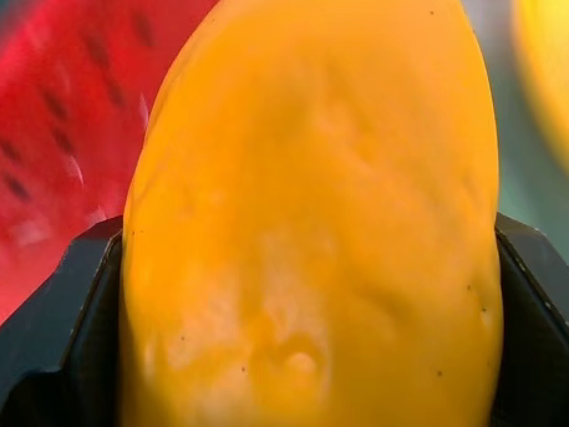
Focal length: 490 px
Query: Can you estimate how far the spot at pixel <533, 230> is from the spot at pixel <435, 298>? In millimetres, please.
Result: 27 millimetres.
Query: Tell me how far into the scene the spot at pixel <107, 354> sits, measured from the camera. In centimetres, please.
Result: 6.5 centimetres.
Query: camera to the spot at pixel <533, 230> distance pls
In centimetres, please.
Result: 7.8 centimetres.
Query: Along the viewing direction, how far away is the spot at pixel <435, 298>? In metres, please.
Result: 0.062 metres.
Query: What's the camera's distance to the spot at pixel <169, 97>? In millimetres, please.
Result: 69 millimetres.
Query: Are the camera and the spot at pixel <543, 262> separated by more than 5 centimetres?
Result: Yes.
